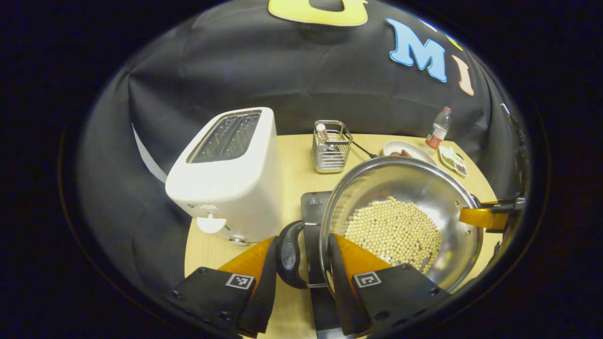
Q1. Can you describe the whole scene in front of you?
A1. A light wooden table holds a white toaster, a small wire basket and a shiny metal pan full of small pale round pellets. A bottle and some dishes sit toward the back right. Black fabric hangs behind the table, with large colourful letters on it, and orange-tipped grippers reach in near the pan.

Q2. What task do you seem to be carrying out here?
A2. Handling a pan of small round pellets

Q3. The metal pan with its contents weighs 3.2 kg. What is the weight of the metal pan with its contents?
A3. 3.2 kg

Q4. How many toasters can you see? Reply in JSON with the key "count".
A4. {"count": 1}

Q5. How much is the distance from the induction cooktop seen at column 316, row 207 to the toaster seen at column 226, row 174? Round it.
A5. 6 inches

